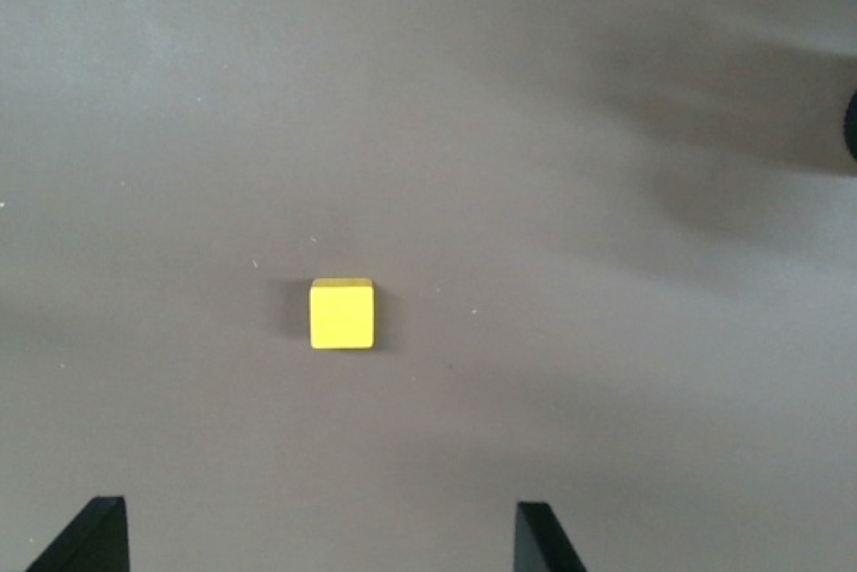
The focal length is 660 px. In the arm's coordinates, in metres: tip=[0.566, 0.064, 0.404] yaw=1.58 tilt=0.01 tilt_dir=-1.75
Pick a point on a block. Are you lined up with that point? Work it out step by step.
Block: at (343, 313)
Spot straight below the gripper: (356, 301)
Gap right in the image: about -0.011 m
Gap up in the image: about -0.009 m
Image right, in the arm's axes = (cos(yaw), sin(yaw)) = (cos(1.58), sin(1.58)) = (-0.009, 1.000)
Image up, in the arm's axes = (-sin(yaw), cos(yaw)) = (-1.000, -0.009)
Move = gap right * image right + gap up * image up = -0.011 * (-0.009, 1.000) + (-0.009) * (-1.000, -0.009) = (0.009, -0.011) m
New position = tip + move = (0.566, 0.064) + (0.009, -0.011) = (0.575, 0.053) m
Length of the move = sqrt(0.009^2 + (-0.011)^2) = 0.014 m
Lined up (within 0.02 m)? 0.014 < 0.02, so yes
